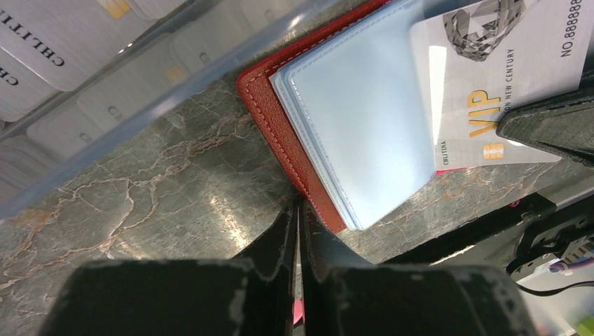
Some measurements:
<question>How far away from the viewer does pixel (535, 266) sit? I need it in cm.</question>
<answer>~29.6 centimetres</answer>
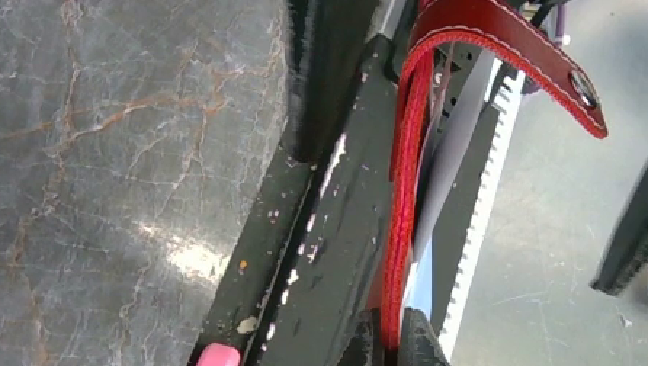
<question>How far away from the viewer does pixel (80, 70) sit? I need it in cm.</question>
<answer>~32.4 centimetres</answer>
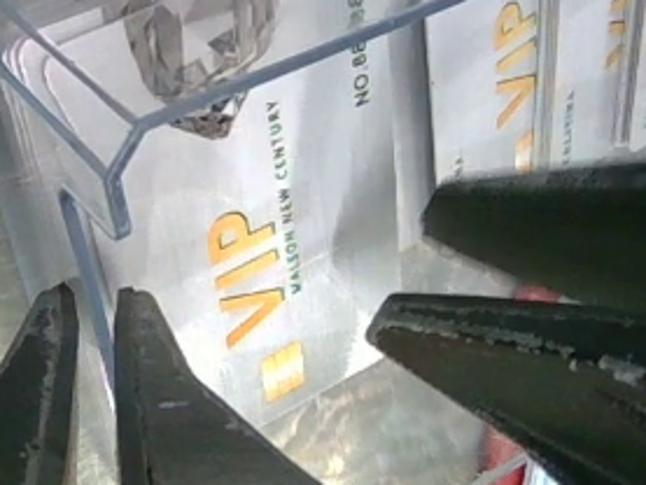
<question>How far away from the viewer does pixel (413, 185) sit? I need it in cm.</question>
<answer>~19.4 centimetres</answer>
